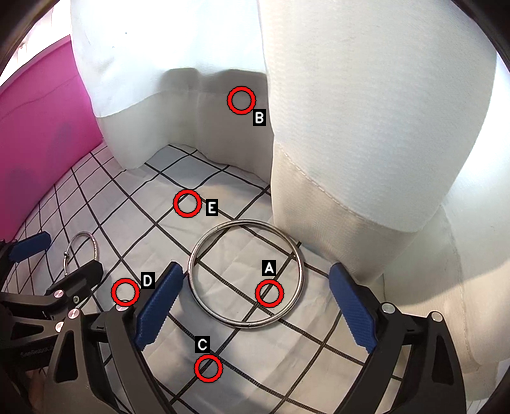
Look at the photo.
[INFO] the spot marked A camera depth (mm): 110
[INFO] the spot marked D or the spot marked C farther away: spot marked D
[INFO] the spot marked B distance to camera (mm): 122
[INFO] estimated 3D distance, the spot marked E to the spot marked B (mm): 89
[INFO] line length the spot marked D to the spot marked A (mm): 97
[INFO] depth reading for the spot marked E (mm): 148
